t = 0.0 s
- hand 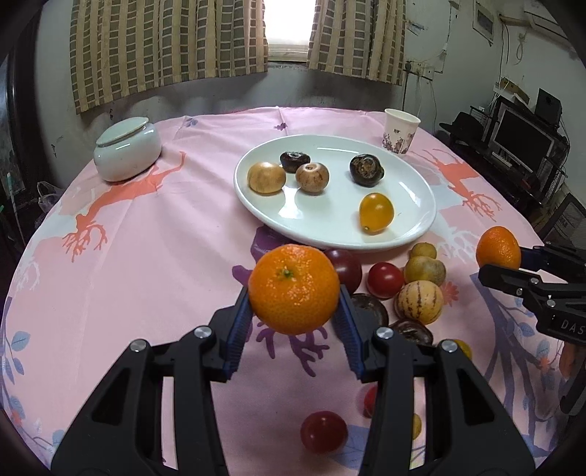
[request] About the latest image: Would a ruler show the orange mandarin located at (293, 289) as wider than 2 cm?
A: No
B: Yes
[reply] B: Yes
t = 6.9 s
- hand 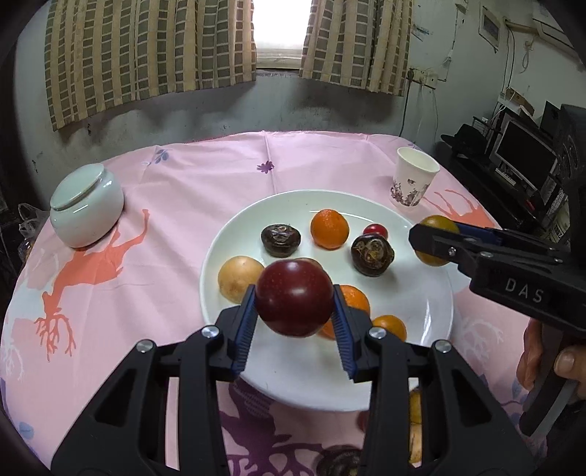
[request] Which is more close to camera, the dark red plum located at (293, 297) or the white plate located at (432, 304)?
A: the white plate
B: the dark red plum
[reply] B: the dark red plum
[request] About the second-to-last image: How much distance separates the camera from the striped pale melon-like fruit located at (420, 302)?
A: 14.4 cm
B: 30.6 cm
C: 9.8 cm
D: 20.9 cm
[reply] A: 14.4 cm
